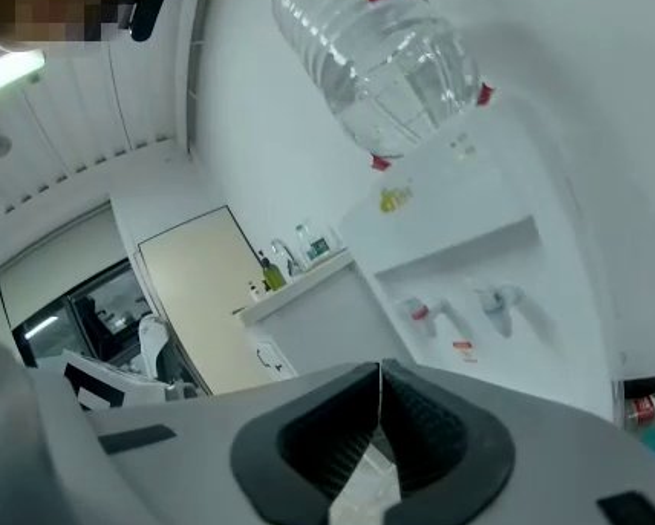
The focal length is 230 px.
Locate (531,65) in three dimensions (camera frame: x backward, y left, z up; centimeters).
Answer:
(-22.9, -35.6, 36.9)

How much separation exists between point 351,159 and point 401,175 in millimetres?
573

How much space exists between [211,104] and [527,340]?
218.4 cm

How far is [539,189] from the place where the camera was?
0.405ft

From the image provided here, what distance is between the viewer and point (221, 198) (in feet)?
7.424

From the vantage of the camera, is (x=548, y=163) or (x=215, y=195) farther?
(x=215, y=195)

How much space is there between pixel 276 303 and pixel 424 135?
0.624 m

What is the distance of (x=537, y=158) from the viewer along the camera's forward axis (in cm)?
11.5

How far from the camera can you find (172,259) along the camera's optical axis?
1895mm

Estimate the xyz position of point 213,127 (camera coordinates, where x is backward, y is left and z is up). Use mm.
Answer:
(-1681, 970, 1056)

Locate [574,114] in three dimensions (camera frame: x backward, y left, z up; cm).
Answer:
(-21.3, -42.6, 26.7)

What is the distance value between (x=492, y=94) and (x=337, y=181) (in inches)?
25.61

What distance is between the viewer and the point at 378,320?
0.917 m

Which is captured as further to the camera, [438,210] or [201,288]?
[201,288]

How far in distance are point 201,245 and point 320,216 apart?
1464 millimetres

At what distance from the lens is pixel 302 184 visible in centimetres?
104.1

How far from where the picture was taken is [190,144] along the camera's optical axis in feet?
7.739

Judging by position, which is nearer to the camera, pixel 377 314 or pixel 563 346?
pixel 563 346

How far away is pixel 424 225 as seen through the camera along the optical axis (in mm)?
232

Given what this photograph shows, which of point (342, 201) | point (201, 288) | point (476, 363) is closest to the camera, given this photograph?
point (476, 363)

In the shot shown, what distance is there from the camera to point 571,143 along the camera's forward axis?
240 millimetres

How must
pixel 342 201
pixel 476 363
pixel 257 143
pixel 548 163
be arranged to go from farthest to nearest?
pixel 257 143
pixel 342 201
pixel 476 363
pixel 548 163

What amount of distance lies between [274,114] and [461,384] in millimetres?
1197
